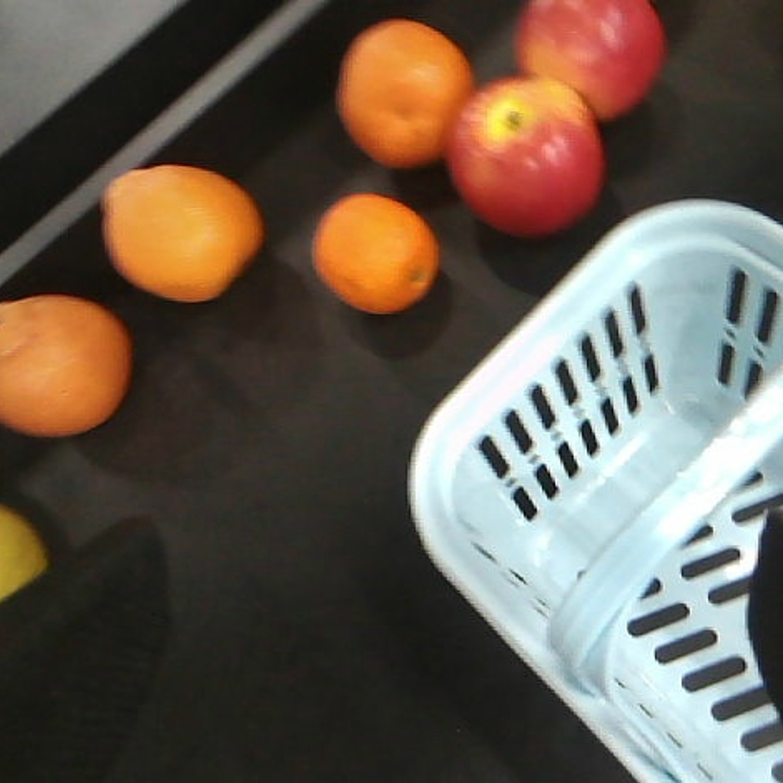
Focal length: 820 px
Assuming the axes x right, y down, z forward, what is the location of the apple in cm relative to the camera?
Answer:
3.3, -11.6, 46.8
